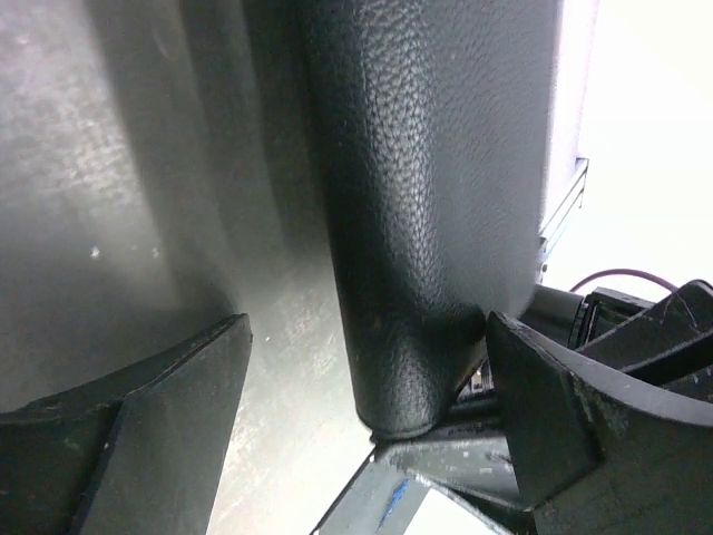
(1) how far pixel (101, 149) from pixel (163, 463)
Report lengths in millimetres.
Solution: Taking depth into account, pixel (101, 149) and pixel (163, 463) are 73 millimetres apart.
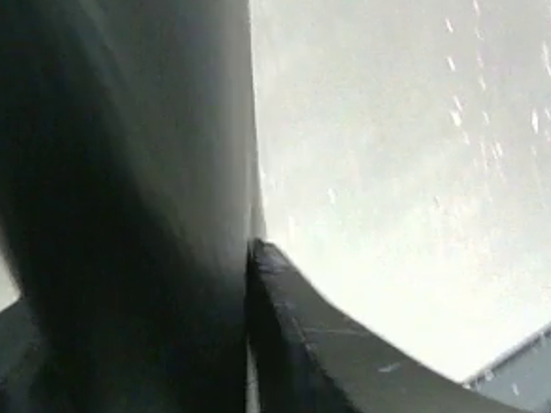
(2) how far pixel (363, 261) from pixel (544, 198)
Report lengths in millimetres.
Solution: Taking depth into account, pixel (363, 261) and pixel (544, 198) are 91 millimetres apart.
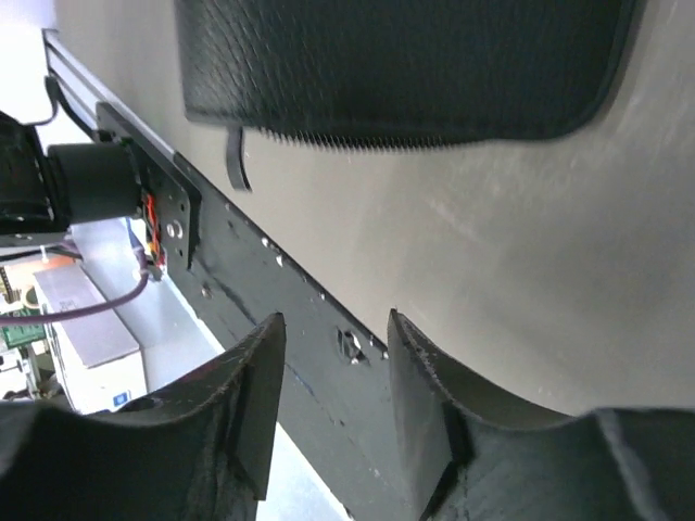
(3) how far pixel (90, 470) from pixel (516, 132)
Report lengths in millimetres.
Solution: Taking depth into account, pixel (90, 470) and pixel (516, 132) are 111 millimetres apart.
